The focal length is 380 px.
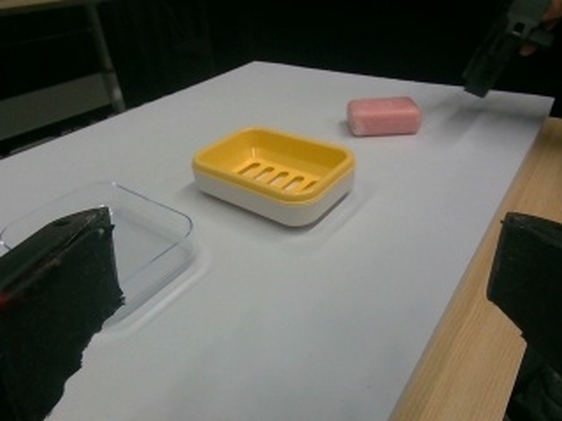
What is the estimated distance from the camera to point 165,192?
36.8cm

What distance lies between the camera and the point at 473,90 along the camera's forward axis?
41.6cm

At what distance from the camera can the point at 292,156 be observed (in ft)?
1.213

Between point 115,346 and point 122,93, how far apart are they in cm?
204.2

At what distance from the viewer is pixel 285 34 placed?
1.525 m

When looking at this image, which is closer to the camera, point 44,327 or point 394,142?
point 44,327

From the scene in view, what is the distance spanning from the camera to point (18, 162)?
44.3 cm

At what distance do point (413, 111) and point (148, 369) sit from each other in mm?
369

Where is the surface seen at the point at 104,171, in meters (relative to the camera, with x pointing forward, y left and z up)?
(0.410, 0.194, 0.043)

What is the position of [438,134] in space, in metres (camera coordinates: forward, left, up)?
(0.438, -0.178, 0.087)

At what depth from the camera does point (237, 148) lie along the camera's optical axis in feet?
1.251

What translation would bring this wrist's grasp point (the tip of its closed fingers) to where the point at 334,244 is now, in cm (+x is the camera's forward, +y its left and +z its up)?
(17.6, -3.5, -1.8)

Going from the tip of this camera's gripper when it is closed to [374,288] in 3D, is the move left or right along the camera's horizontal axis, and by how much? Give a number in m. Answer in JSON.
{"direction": "right", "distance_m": 0.056}

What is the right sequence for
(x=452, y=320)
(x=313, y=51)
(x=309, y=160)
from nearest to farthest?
(x=452, y=320), (x=309, y=160), (x=313, y=51)

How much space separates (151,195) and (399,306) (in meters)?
0.245

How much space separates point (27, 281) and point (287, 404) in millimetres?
163

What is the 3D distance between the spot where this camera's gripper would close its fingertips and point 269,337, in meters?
0.130

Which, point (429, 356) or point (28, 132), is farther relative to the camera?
point (28, 132)

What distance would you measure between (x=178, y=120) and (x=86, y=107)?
1555 millimetres

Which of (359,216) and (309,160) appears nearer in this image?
(359,216)

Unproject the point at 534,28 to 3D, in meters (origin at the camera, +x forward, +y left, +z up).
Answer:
(0.372, -0.243, 0.174)

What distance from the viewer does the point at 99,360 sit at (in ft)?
0.709

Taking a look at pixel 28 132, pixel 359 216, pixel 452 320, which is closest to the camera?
pixel 452 320

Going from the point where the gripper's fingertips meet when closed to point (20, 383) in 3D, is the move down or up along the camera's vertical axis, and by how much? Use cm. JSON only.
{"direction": "down", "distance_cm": 2.0}

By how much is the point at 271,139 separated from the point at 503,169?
0.223 metres

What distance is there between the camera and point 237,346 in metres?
0.220

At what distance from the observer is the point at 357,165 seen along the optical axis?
1.273ft
